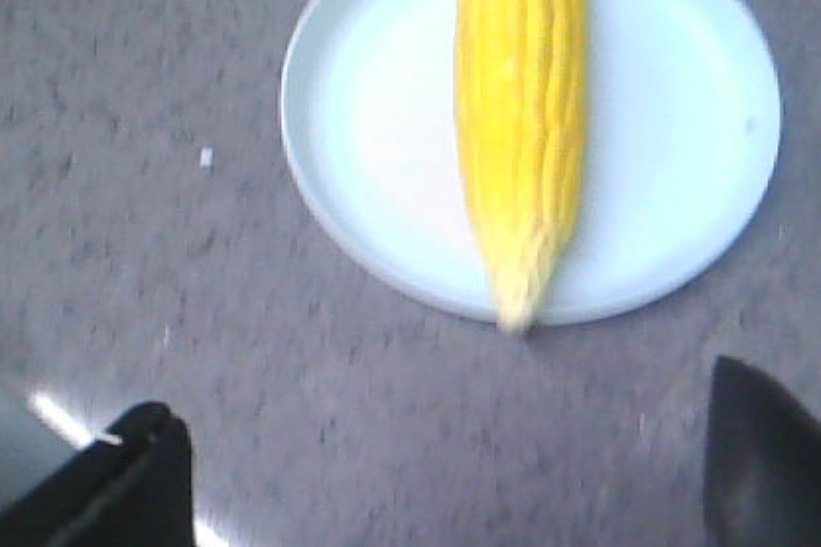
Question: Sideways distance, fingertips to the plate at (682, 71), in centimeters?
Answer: 9.2 centimeters to the right, approximately.

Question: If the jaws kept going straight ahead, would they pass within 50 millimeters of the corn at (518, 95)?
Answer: yes

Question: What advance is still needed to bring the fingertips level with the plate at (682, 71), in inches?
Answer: Roughly 11.0 inches ahead of the tips.

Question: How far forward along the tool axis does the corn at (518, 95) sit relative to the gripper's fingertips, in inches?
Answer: About 8.7 inches along the axis.

